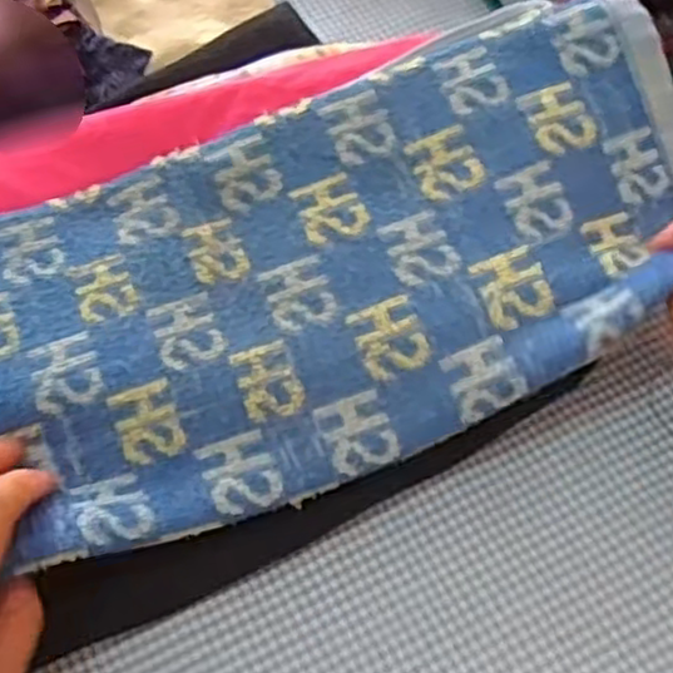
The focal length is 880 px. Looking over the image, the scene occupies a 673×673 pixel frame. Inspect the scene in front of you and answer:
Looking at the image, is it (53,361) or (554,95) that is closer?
(53,361)

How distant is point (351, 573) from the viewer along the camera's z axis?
40.2 centimetres

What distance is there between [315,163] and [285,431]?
12.7 centimetres

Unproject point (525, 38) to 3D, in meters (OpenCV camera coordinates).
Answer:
(0.089, -0.141, 0.422)

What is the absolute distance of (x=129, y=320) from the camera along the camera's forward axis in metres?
0.378

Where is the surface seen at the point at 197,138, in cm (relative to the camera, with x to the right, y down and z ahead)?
(-6.7, -9.6, 41.9)

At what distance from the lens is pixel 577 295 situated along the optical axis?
1.284 feet

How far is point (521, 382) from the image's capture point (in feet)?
1.237

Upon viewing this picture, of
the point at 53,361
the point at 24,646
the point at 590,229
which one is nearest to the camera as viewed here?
the point at 24,646

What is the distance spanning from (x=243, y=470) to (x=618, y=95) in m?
0.247

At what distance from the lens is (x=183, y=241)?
395 mm

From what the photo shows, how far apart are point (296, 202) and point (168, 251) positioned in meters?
0.063

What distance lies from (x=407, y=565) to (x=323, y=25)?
350mm

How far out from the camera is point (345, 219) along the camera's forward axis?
0.400 metres

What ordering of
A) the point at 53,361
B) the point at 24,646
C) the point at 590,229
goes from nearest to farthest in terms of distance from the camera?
the point at 24,646, the point at 53,361, the point at 590,229

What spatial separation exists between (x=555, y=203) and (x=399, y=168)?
2.82 inches

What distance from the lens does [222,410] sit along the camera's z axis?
37.2 centimetres

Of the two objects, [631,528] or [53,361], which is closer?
[53,361]

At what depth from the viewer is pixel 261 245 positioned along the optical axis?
1.303 feet

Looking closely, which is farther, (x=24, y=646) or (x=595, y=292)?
(x=595, y=292)

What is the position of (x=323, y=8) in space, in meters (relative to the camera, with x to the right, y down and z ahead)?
(-0.008, -0.217, 0.575)

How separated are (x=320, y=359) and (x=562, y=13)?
206 millimetres

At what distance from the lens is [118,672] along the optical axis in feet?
1.216
